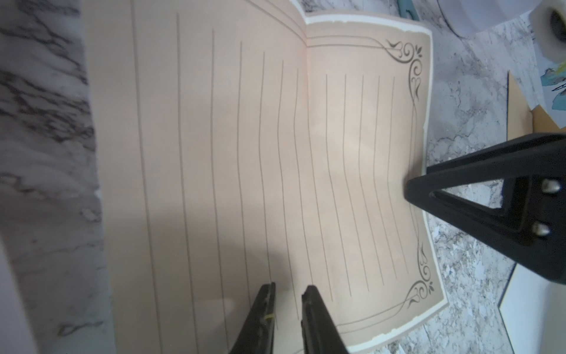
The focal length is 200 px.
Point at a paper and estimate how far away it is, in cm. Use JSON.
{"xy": [260, 116], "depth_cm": 10.3}
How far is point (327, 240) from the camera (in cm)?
11.6
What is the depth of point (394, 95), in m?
0.135
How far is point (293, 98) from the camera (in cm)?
11.3
